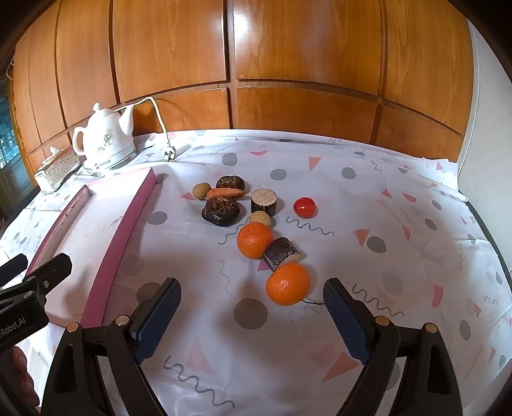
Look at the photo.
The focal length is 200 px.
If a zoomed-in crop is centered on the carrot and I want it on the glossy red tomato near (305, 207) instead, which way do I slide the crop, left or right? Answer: Right
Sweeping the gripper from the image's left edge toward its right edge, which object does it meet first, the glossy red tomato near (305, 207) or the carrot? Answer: The carrot
